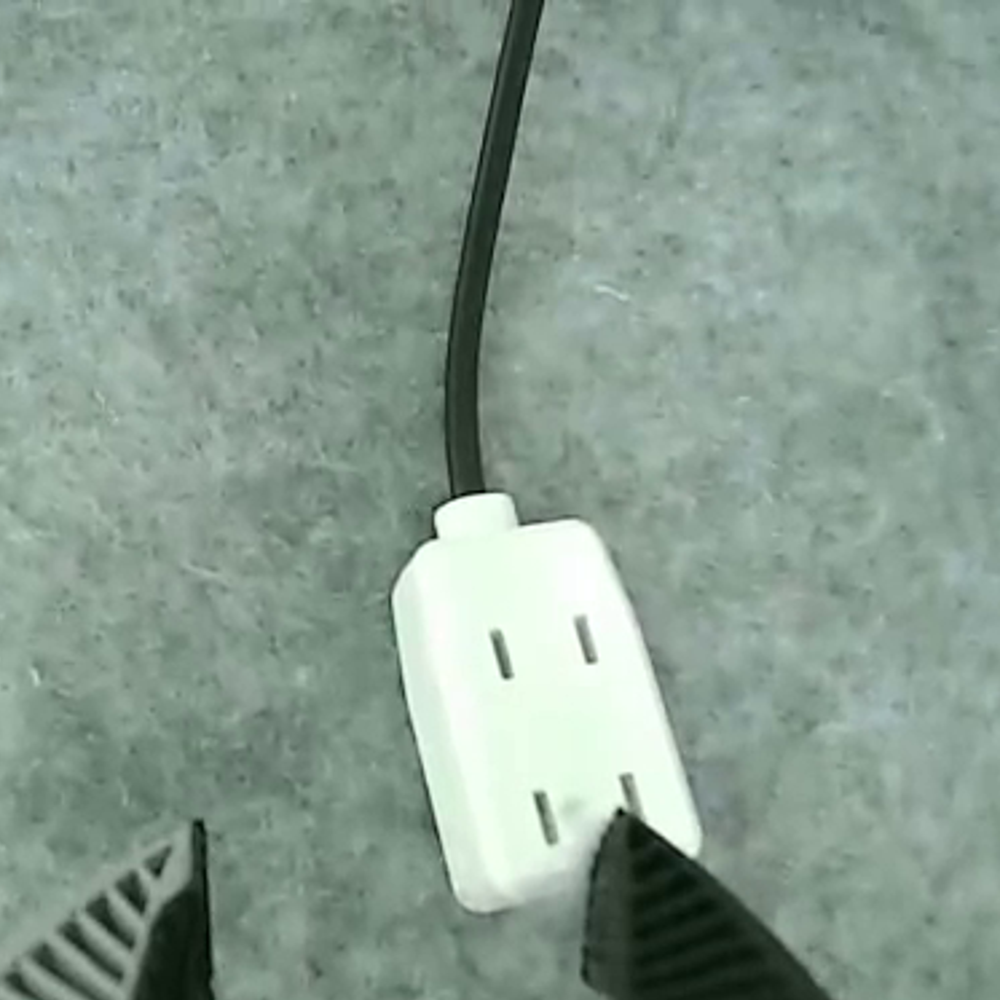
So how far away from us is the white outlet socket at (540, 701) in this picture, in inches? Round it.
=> 6 in
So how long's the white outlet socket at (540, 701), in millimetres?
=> 54 mm
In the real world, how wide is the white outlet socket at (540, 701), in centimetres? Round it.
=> 3 cm
